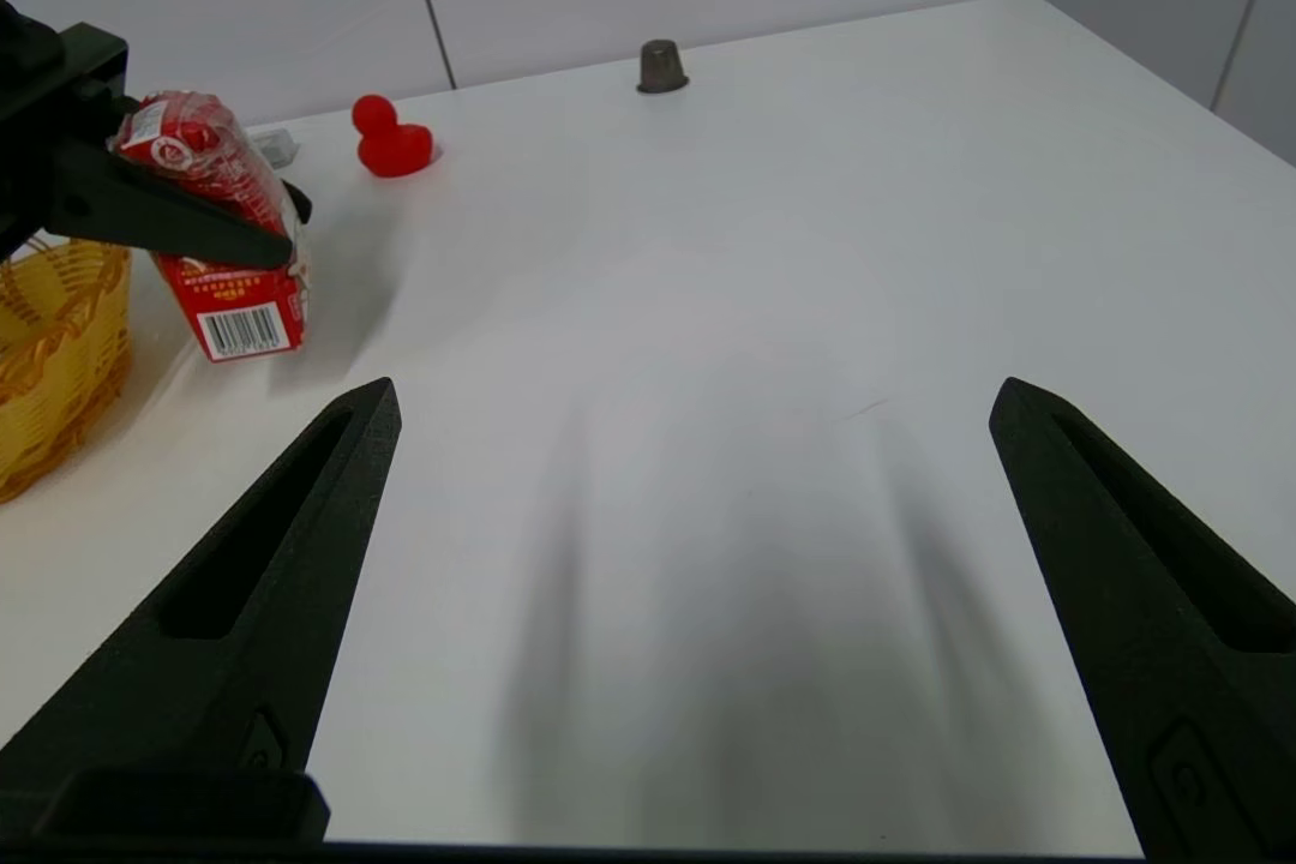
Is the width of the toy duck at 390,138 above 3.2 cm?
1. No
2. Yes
2

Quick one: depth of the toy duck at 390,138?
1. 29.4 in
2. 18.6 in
2

